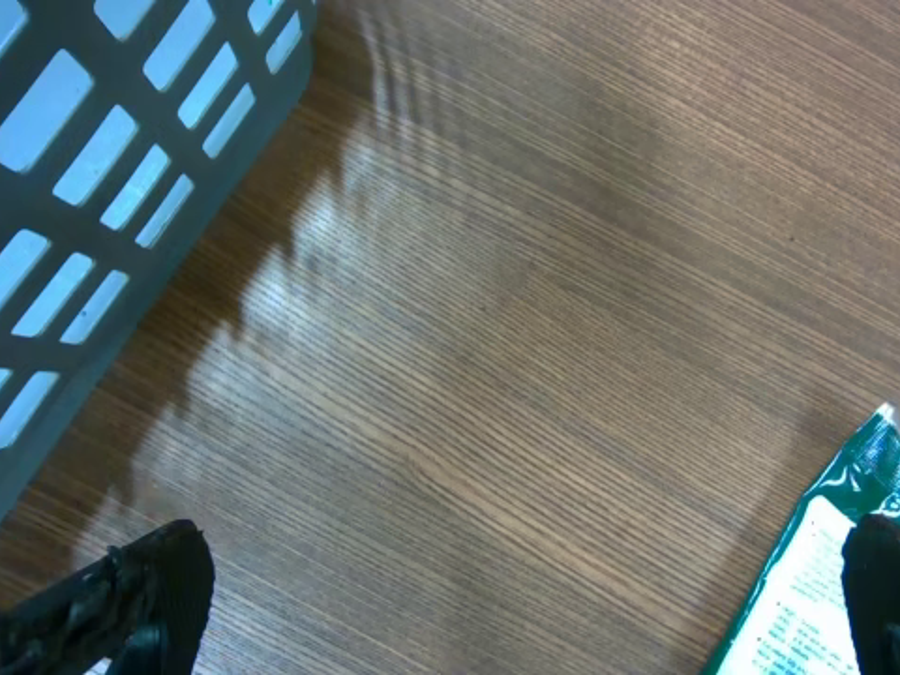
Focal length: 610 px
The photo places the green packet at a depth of 24.9 cm.
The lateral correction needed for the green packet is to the right.
